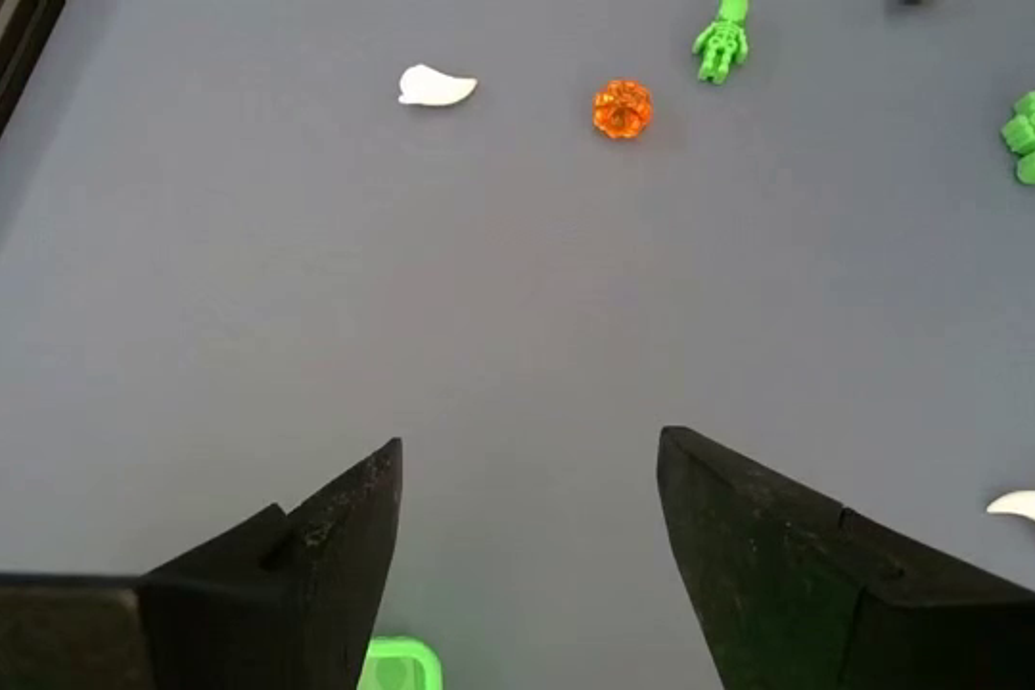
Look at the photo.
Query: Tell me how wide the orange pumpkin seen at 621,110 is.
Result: About 2.3 cm.
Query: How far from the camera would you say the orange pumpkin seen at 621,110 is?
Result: About 25.3 cm.
